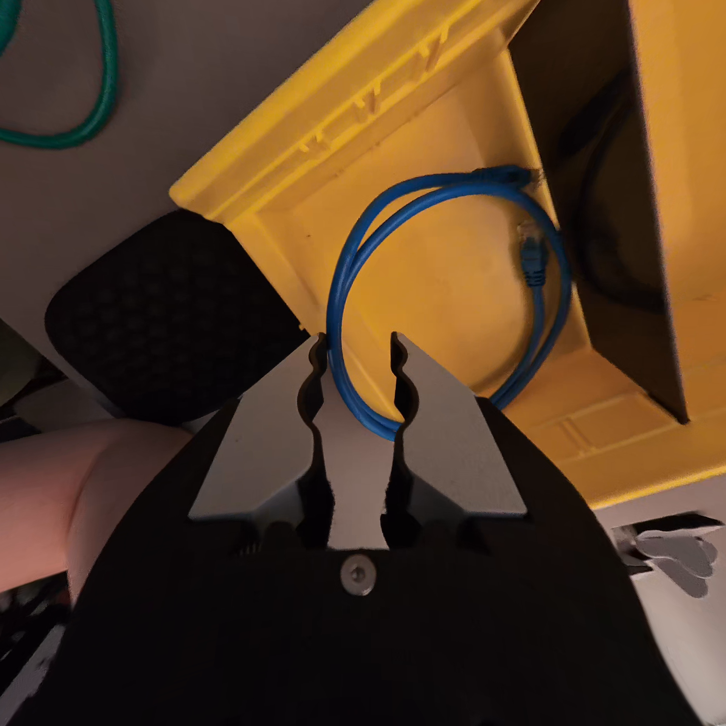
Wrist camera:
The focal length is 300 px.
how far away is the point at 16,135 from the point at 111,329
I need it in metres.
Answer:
Best guess: 0.110 m.
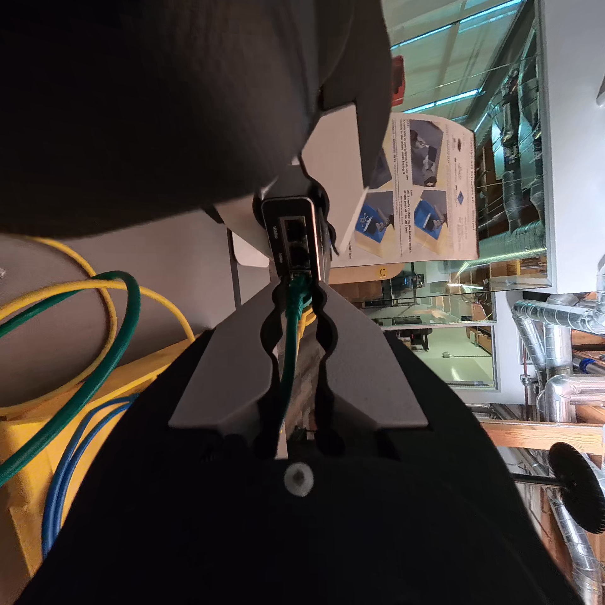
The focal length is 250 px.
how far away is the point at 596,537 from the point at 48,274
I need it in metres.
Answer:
Best guess: 4.950 m.
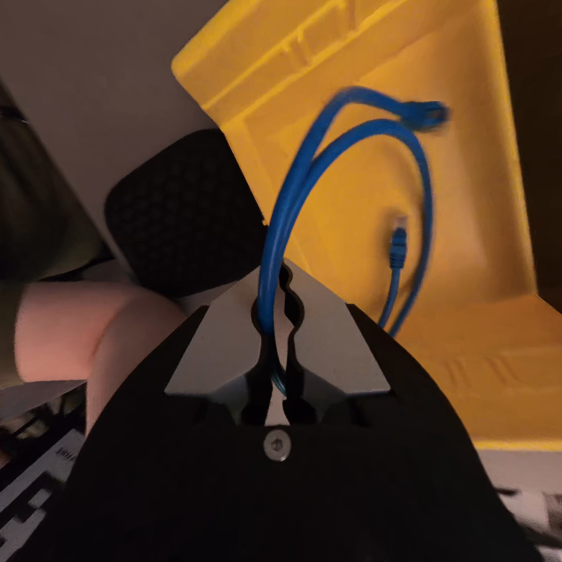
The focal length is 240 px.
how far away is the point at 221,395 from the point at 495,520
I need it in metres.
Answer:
Best guess: 0.061 m.
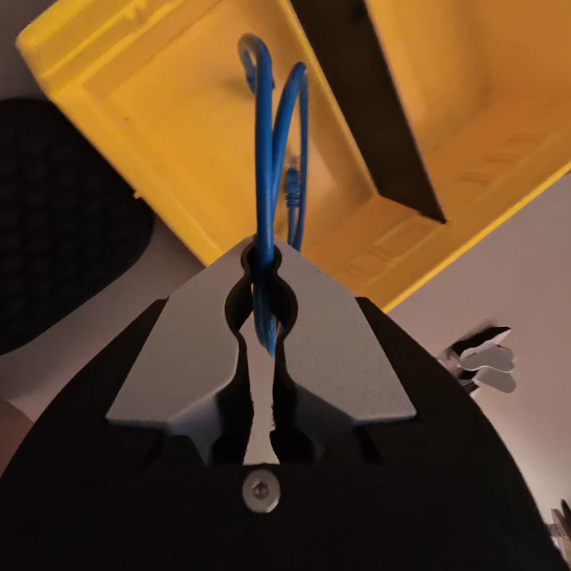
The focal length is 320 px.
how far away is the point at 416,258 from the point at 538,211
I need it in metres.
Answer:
Best guess: 0.279 m.
